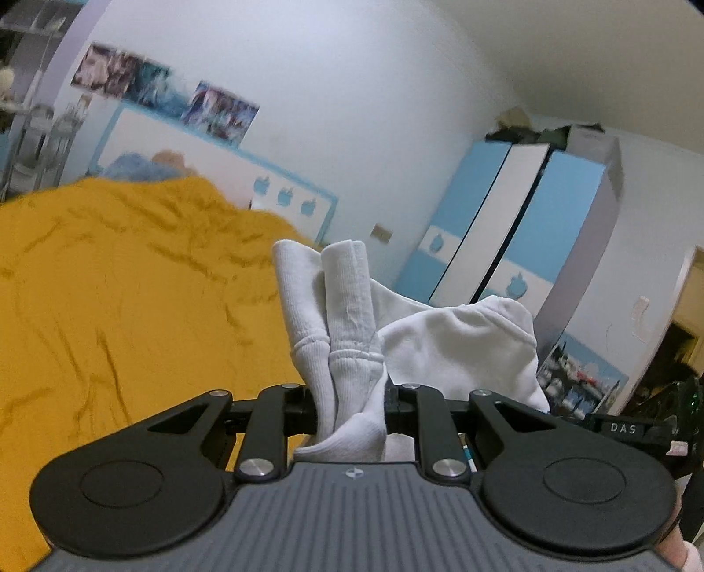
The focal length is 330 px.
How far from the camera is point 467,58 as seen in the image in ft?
6.652

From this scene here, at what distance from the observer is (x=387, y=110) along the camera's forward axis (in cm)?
201.7

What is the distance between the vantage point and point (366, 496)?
5.4 cm

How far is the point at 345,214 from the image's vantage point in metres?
2.202

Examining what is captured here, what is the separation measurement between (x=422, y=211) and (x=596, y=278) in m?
1.415

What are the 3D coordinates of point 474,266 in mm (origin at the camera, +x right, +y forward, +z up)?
(795, 2015, 170)

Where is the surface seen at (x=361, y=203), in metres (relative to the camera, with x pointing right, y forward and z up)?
(0.059, 2.221, 0.625)

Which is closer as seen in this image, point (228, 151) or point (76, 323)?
point (76, 323)

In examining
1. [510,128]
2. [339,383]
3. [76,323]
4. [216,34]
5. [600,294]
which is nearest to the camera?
[339,383]

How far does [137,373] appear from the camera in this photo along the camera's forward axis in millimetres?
428

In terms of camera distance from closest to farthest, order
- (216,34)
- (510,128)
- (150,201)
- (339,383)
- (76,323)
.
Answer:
(339,383) → (76,323) → (150,201) → (216,34) → (510,128)

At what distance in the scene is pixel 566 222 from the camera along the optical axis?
5.025 ft

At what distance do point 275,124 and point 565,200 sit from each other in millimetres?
1788

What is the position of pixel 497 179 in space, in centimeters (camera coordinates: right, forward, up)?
(102.1, 203.5, 80.0)

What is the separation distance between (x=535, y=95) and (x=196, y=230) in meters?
2.741

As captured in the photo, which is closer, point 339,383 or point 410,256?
point 339,383

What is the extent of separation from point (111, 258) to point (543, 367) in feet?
7.187

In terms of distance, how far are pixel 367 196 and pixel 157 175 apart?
141.2 centimetres

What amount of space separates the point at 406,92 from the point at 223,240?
1689 millimetres

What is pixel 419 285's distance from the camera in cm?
240.3

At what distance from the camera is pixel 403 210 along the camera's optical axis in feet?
7.826

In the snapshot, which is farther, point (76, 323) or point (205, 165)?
point (205, 165)

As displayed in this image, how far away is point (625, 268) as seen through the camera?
1564 millimetres
